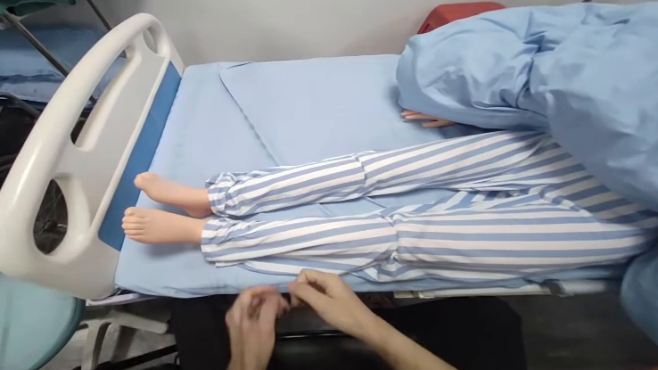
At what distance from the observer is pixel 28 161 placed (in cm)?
30.6

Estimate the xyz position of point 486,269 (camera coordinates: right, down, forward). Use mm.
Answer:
(254, 180, 548)

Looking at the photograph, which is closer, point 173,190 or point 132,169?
point 173,190

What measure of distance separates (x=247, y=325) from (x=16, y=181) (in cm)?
38.7

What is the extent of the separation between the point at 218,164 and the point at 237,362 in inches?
19.04

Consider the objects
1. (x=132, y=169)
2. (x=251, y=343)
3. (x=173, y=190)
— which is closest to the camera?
(x=251, y=343)

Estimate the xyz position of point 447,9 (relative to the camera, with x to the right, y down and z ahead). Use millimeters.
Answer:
(426, -850, 1044)

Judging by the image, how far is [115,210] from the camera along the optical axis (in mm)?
484

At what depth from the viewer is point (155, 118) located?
0.63 meters

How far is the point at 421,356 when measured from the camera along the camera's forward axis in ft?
1.13

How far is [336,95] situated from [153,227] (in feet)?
2.21

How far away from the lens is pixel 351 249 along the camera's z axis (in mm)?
499

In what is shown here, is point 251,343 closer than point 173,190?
Yes

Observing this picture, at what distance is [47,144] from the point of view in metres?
0.32

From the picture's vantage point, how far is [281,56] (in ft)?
4.28

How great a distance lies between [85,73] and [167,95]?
12.83 inches

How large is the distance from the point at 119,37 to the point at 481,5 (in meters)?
1.30

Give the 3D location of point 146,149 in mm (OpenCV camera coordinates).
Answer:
(-438, -112, 588)

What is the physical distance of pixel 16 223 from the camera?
0.29 metres

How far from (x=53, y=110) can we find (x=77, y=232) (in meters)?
0.26

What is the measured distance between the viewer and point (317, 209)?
600 millimetres

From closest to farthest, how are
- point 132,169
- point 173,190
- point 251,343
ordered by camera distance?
1. point 251,343
2. point 173,190
3. point 132,169
